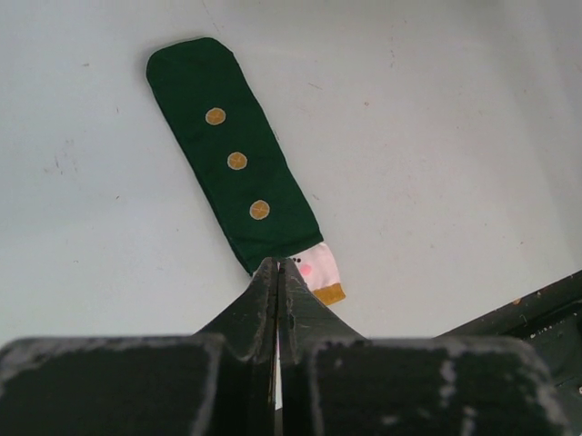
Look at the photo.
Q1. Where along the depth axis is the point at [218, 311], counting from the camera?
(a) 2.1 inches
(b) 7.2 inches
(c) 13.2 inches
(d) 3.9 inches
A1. c

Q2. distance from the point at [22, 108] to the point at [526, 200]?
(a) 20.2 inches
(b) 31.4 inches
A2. a

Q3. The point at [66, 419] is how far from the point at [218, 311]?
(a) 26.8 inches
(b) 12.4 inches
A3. b

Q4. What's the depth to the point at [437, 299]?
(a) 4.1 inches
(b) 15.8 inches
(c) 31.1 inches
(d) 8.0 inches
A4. b

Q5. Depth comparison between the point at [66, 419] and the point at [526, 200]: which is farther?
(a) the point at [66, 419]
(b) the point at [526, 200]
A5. b

